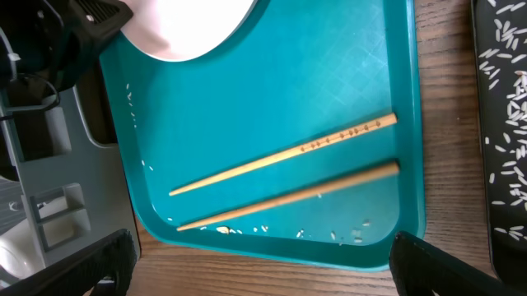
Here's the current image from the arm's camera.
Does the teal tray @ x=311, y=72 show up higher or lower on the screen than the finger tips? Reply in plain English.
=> The teal tray @ x=311, y=72 is higher in the 2D image.
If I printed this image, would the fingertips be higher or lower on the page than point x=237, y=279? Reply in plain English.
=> The fingertips are higher in the image.
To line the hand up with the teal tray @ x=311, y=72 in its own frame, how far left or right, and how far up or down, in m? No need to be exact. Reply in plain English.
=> The in-plane displacement from the gripper axis to the teal tray @ x=311, y=72 amounts to 0.04 m right and 0.04 m up.
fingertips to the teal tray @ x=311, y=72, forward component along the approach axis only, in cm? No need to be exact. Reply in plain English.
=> Depth-wise, along the approach, the teal tray @ x=311, y=72 lies in front of the fingers by 14 cm.
